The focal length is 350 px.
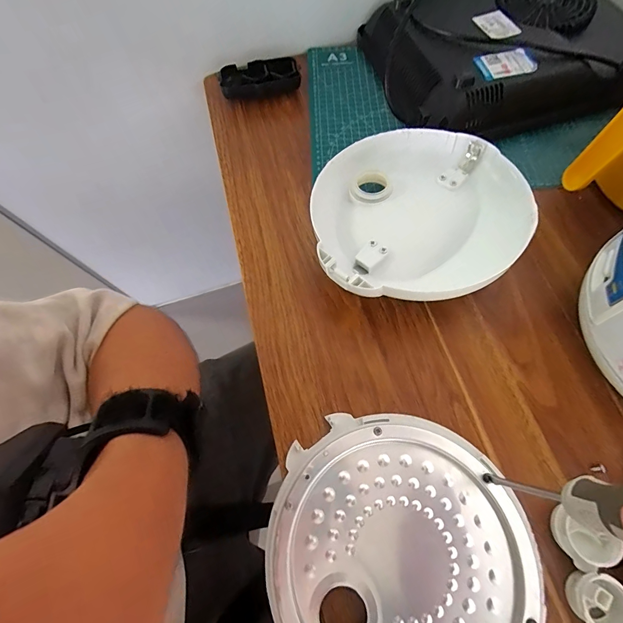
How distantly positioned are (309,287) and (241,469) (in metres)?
0.279

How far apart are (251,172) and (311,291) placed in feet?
0.604

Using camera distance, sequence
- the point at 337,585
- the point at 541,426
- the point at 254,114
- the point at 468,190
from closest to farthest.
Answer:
the point at 337,585, the point at 541,426, the point at 468,190, the point at 254,114

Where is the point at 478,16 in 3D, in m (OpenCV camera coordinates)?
(0.219, -0.389, 0.459)

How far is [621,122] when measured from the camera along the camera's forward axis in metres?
0.315

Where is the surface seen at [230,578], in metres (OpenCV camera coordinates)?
(-0.094, 0.308, 0.403)

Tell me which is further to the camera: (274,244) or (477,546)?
(274,244)

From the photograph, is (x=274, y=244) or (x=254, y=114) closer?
(x=274, y=244)

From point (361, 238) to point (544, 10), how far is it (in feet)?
1.396

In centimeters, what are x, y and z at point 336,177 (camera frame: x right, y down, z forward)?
(2.7, -14.3, 37.2)

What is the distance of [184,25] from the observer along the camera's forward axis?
0.360m

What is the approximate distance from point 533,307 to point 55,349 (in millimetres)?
403

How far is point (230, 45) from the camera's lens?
44.0 centimetres

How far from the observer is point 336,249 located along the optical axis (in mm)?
342

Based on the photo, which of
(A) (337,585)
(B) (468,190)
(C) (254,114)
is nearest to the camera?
(A) (337,585)

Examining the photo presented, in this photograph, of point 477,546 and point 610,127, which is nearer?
point 477,546

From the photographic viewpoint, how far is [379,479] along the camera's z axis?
0.909ft

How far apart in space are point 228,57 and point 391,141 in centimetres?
26.1

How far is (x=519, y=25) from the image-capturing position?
0.451 metres

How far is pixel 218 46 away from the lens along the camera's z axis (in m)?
0.431

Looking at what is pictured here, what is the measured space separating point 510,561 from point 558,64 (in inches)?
20.37

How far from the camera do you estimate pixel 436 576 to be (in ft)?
0.820

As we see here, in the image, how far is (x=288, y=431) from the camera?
1.009ft
